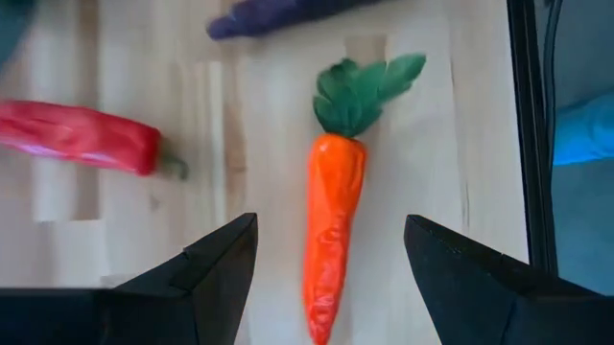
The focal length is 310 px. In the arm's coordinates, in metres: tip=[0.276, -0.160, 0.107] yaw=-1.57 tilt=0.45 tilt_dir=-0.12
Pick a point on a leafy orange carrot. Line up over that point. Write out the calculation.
Leafy orange carrot: pixel (330, 230)
Where the gripper would land: (316, 218)
Error right in the image ≈ 0.009 m
Error up in the image ≈ -0.008 m
Image right, in the arm's axes = (cos(yaw), sin(yaw)) = (cos(-1.57), sin(-1.57)) = (0.001, -1.000)
Image up, in the arm's axes = (-sin(yaw), cos(yaw)) = (1.000, 0.001)
Move = error right × image right + error up × image up = 0.009 × (0.001, -1.000) + (-0.008) × (1.000, 0.001) = (-0.008, -0.009) m
Goal = tip + move = (0.276, -0.160) + (-0.008, -0.009) = (0.268, -0.169) m
Distance to move = √((-0.008)² + (-0.009)²) = 0.012 m
Lined up before moving (within 0.02 m)? 0.012 < 0.02, so yes
